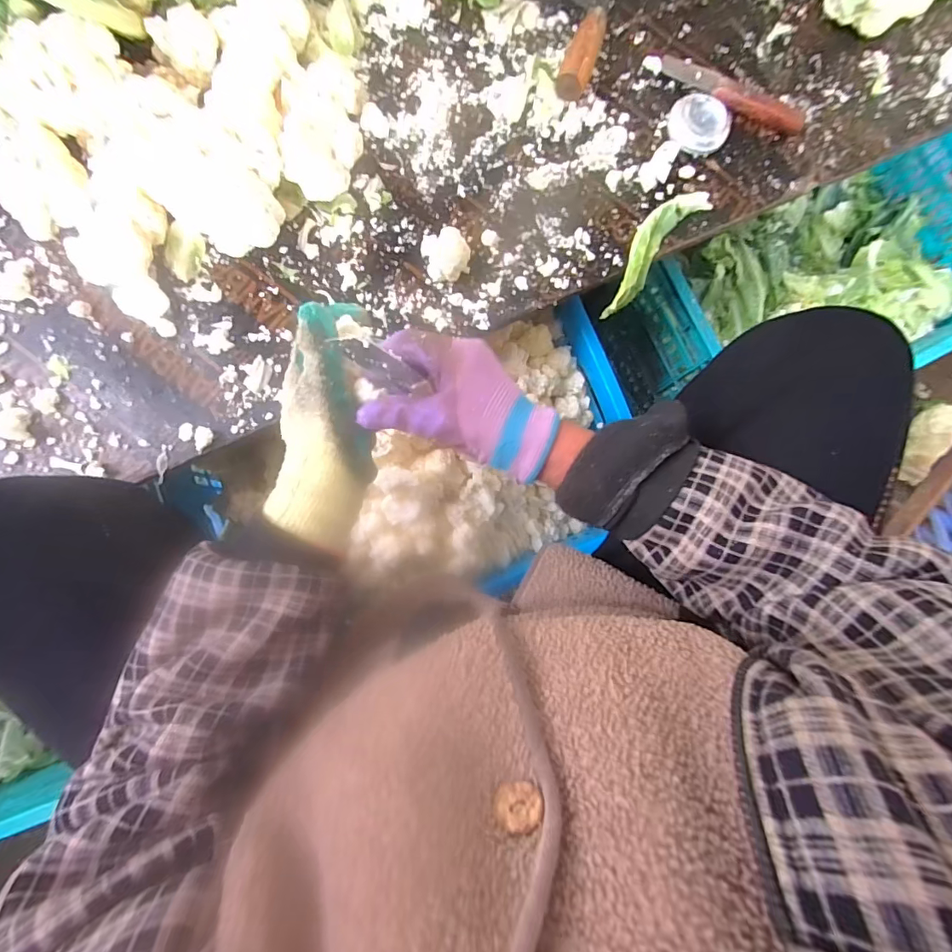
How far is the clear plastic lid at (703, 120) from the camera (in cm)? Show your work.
Endpoints: (666, 124), (731, 124)
Actual size ≈ 6.9 cm
Apparent size = 731 - 666 = 65 px
Focal length ≈ 470 px
Depth = focal length × actual size / apparent size = 470 × 6.9 / 65 = 49.9 cm
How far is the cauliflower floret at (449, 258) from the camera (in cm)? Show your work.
Endpoints: (445, 225), (445, 283)
Actual size ≈ 5.6 cm
Apparent size = 283 - 225 = 58 px
Depth = focal length × actual size / apparent size = 470 × 5.6 / 58 = 45.4 cm
